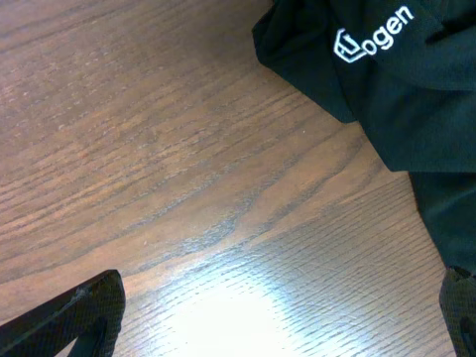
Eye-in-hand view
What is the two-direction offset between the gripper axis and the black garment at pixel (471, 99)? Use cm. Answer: 12.3 to the right, 3.1 up
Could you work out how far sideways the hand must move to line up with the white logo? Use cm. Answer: 4.3 to the right
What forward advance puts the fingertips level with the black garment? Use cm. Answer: 13.7
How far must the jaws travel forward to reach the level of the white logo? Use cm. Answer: 14.3
